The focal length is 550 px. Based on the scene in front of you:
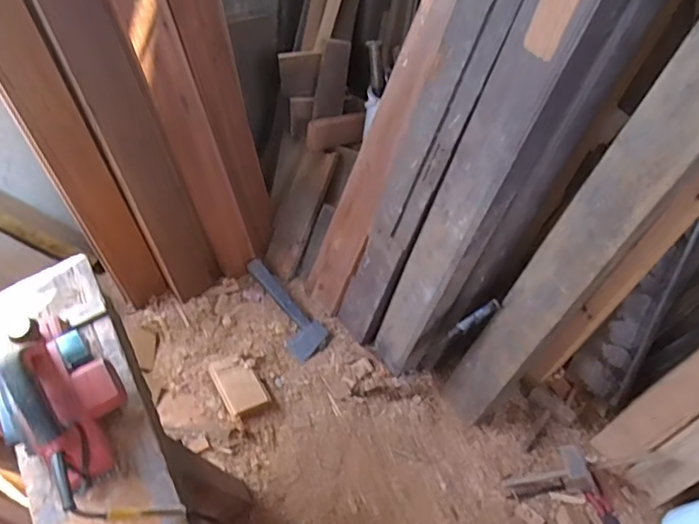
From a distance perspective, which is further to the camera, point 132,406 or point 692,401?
point 692,401

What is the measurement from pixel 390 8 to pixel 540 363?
3.453 feet

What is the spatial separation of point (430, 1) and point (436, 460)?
3.394ft

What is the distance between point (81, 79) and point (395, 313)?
85.5 cm

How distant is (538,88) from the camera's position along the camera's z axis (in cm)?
85.3

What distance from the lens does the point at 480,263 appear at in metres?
1.169

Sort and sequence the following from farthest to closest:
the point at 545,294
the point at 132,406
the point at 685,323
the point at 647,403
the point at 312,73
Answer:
the point at 312,73
the point at 685,323
the point at 647,403
the point at 545,294
the point at 132,406

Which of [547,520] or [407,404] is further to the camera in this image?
[407,404]

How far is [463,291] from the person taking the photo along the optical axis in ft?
4.081

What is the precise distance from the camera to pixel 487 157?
976 mm

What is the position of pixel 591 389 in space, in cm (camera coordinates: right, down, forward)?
(60.8, 32.0, 138.4)

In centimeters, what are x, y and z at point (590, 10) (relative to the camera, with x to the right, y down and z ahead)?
(32.7, -34.0, 74.9)

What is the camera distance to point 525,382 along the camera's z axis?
144.3 cm

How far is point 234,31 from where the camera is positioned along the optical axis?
1698mm

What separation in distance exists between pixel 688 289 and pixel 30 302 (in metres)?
1.403

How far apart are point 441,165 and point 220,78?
0.587 m

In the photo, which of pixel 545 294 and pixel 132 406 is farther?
pixel 545 294

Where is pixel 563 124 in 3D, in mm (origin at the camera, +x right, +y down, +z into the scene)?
(356, -228, 918)

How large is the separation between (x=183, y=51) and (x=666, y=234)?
1.112 m

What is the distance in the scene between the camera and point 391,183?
1210mm

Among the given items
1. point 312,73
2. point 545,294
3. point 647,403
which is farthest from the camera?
point 312,73

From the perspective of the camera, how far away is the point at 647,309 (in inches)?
51.44

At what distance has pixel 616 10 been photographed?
760 mm
